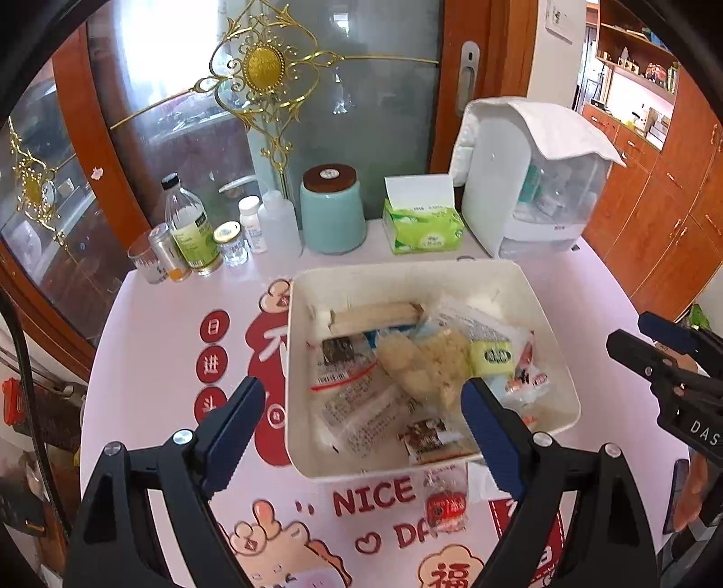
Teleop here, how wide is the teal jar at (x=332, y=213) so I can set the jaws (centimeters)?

9.9 cm

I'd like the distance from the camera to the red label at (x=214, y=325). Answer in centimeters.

40.2 cm

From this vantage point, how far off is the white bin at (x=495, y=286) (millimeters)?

390 mm

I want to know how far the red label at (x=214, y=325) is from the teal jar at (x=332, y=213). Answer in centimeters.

25.9 cm

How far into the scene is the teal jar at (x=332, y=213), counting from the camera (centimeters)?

41.8 cm

